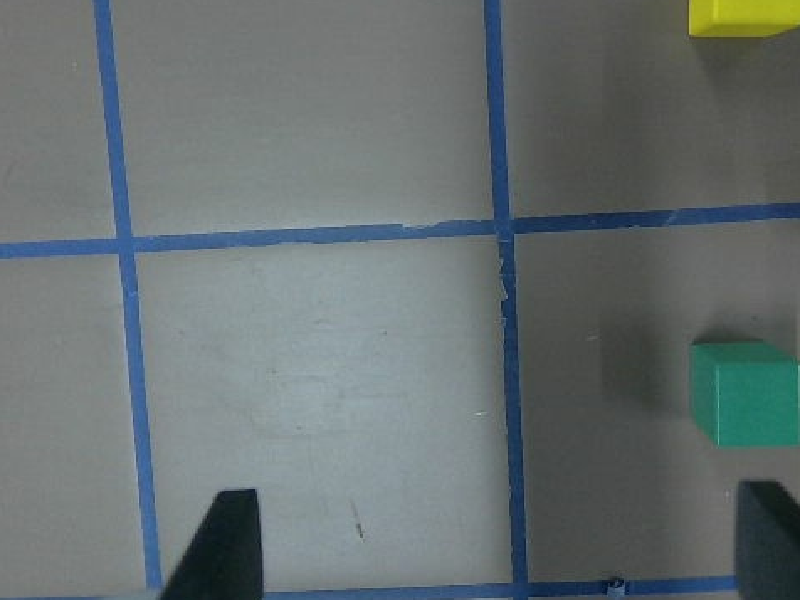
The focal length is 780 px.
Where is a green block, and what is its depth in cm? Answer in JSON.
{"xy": [747, 397], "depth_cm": 43.9}
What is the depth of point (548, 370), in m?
0.492
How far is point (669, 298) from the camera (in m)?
0.486
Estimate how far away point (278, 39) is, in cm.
47.8
